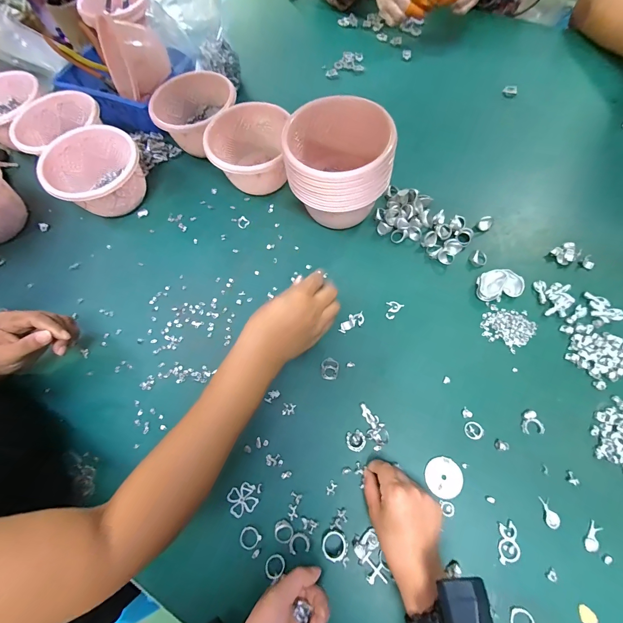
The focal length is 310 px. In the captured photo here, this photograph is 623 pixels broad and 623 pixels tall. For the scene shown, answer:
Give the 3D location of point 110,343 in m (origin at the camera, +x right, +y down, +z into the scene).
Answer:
(-0.303, 0.048, 0.483)

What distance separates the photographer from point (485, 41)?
2.181ft

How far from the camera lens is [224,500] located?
38.1 centimetres

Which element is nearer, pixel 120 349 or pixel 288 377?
pixel 288 377

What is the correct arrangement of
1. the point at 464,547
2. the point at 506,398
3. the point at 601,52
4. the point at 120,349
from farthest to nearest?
1. the point at 601,52
2. the point at 120,349
3. the point at 506,398
4. the point at 464,547

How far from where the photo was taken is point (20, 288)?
530 mm

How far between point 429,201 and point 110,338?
0.553m

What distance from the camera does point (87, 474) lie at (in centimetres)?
41.4

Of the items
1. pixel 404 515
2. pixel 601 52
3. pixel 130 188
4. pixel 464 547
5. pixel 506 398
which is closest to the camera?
pixel 404 515

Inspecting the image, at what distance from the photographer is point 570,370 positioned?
393 mm

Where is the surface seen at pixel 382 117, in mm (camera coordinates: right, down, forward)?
(96, -258, 410)

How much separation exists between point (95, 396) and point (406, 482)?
43.0 centimetres

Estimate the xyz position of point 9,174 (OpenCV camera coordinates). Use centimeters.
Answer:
(-59.4, -27.0, 64.1)

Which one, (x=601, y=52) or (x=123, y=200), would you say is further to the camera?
(x=601, y=52)

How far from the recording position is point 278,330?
13.44 inches

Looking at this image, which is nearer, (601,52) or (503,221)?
(503,221)

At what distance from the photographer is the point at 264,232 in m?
0.532

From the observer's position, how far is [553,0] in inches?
52.12

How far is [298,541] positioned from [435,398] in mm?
234

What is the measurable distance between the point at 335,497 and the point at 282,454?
0.268ft

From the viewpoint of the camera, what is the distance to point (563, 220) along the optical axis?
498 millimetres

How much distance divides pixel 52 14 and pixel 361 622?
128.5 cm

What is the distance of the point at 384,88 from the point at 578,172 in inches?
16.28
